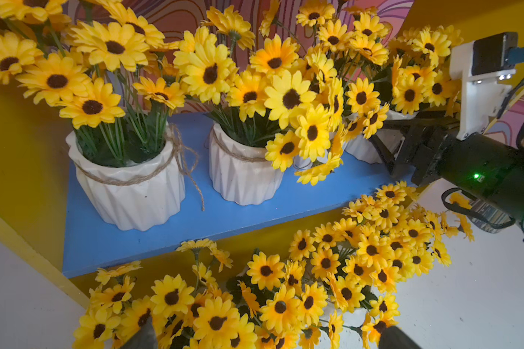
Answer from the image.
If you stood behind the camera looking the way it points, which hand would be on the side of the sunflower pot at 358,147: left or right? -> right
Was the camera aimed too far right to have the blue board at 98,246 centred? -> yes
